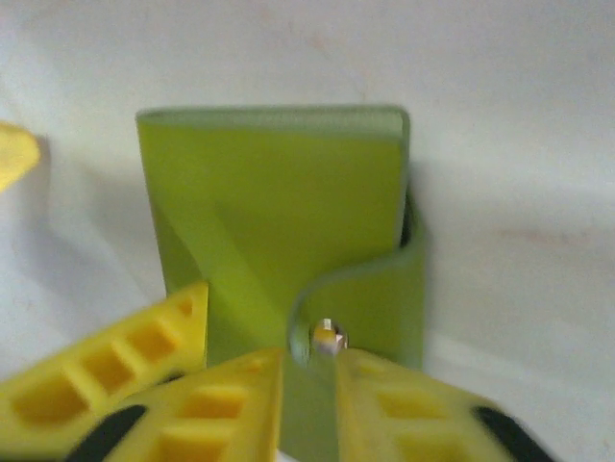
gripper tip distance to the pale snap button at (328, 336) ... 9 millimetres
